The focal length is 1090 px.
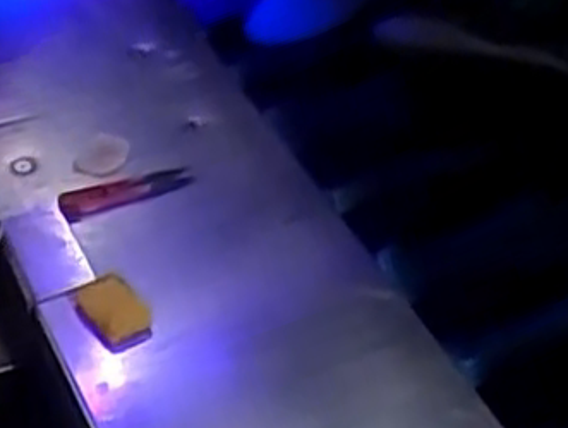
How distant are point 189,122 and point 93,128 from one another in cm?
7.7

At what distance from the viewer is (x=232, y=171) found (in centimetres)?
84.0

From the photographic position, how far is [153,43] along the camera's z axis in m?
0.95

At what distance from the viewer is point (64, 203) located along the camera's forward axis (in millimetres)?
787

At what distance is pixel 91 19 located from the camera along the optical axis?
1.01 metres

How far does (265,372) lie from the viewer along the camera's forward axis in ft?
2.38

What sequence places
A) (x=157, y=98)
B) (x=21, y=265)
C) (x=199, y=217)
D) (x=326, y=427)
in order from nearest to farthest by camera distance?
(x=326, y=427)
(x=21, y=265)
(x=199, y=217)
(x=157, y=98)

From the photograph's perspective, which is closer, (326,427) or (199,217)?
(326,427)

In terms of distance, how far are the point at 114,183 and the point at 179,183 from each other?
4.9 cm

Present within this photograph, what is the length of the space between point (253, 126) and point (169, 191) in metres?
0.10

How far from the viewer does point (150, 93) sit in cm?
91.3

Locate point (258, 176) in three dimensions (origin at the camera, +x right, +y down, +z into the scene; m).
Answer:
(-0.020, -0.029, 0.840)

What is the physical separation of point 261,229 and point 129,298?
15.4 cm

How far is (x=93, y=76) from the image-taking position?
37.57 inches

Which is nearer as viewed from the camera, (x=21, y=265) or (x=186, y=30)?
(x=21, y=265)

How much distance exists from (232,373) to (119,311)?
0.287 ft

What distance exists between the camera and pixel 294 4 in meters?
1.08

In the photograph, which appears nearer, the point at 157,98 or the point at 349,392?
the point at 349,392

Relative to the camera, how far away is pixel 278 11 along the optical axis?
1076 millimetres

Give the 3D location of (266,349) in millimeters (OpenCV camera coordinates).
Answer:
(-12, 93, 743)

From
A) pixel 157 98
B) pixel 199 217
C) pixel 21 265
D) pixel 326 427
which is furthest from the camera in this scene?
pixel 157 98

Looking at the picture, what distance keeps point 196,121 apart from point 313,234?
137 millimetres

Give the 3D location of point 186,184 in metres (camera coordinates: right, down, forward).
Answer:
(-0.074, -0.022, 0.822)
